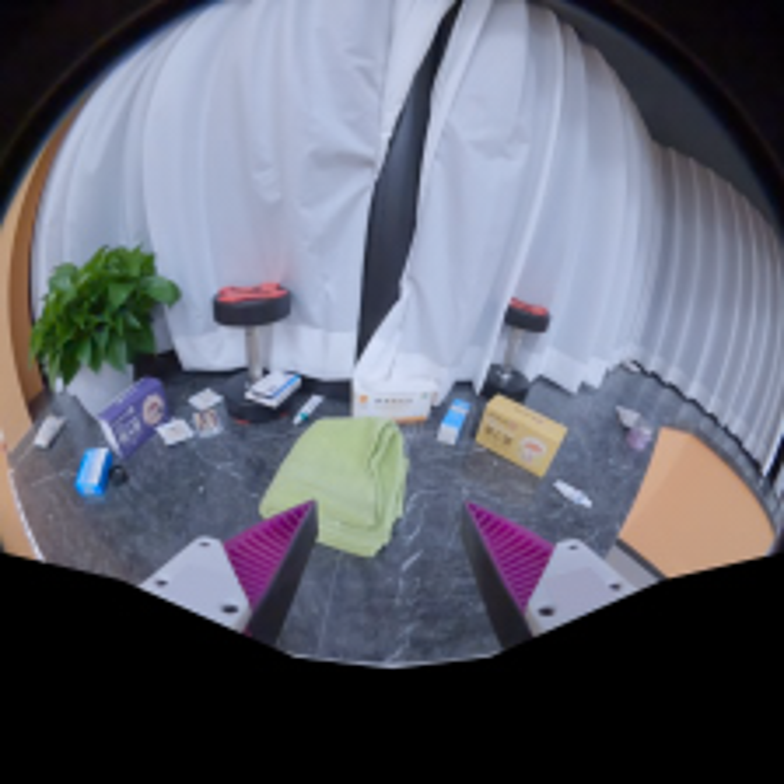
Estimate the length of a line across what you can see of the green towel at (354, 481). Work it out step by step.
Actual span ~ 18.4 cm
Endpoints: (291, 453), (400, 501)
Span in the image = sqrt((400 - 291)**2 + (501 - 453)**2) = 119 px
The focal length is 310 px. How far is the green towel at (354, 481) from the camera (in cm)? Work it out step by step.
Distance from the camera = focal length * actual span / span in the image = 310 * 18.4 / 119 = 47.9 cm
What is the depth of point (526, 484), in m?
0.54
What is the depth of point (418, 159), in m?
0.47
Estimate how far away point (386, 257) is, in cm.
56.5
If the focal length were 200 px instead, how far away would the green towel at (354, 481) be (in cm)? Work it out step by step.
Distance from the camera = focal length * actual span / span in the image = 200 * 18.4 / 119 = 30.9 cm
